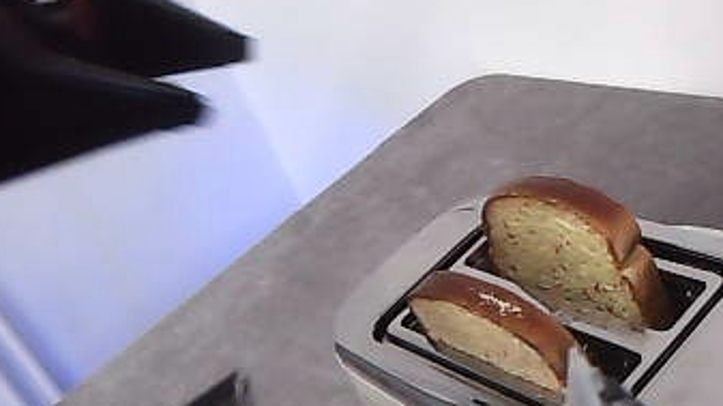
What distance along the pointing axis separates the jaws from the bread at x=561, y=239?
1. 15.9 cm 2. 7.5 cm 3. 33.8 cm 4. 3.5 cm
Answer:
3.
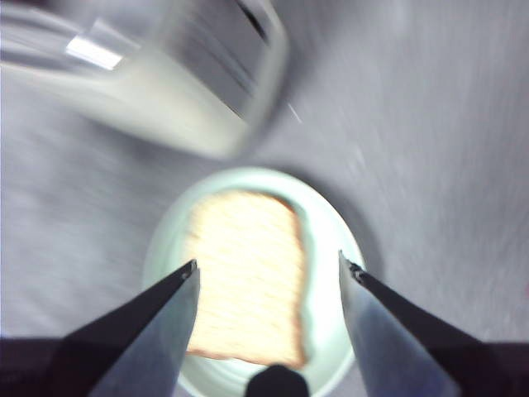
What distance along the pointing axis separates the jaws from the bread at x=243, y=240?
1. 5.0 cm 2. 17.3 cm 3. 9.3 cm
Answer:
2.
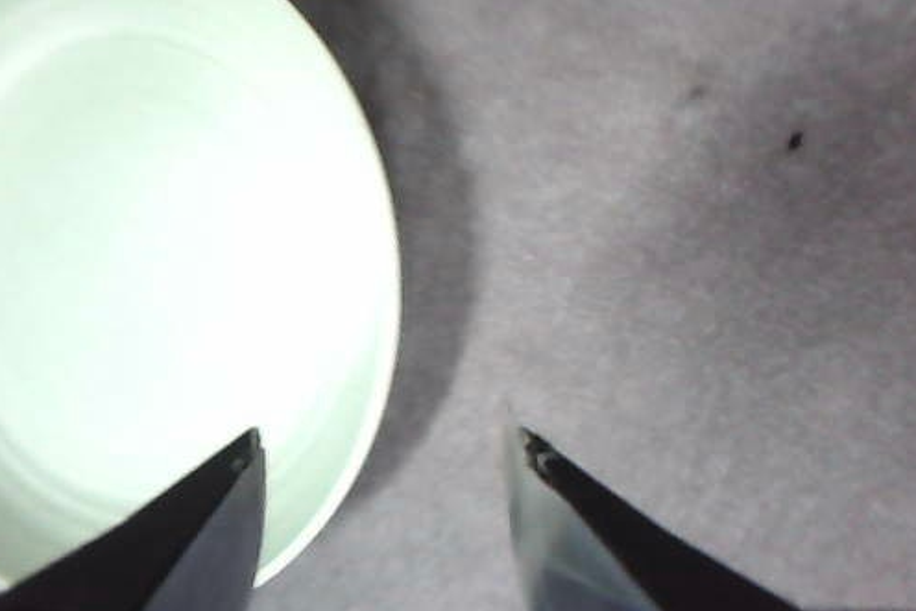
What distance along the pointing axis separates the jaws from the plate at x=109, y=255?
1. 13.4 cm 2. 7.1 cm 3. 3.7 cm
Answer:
1.
